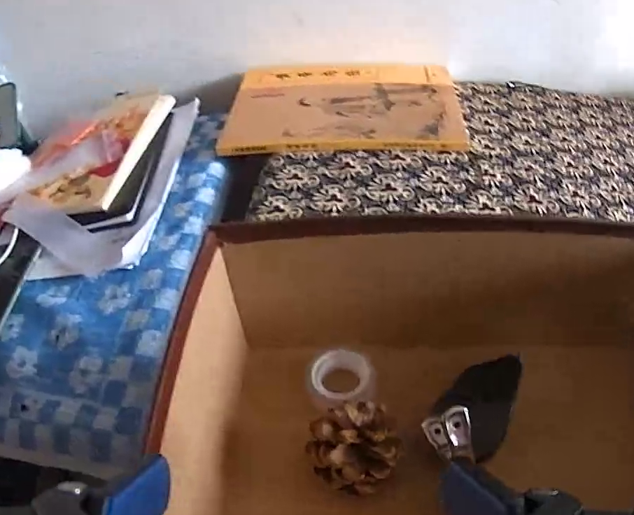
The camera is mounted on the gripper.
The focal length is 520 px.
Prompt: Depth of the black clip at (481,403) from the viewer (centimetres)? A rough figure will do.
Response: It's about 28 centimetres away.

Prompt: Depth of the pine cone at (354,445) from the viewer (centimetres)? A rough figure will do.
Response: It's about 25 centimetres away.

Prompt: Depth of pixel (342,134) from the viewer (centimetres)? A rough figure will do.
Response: It's about 51 centimetres away.

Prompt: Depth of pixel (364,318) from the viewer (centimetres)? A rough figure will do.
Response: It's about 31 centimetres away.

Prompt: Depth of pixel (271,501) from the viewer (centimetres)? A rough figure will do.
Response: It's about 26 centimetres away.

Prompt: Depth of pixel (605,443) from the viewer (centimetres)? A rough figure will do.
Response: It's about 27 centimetres away.

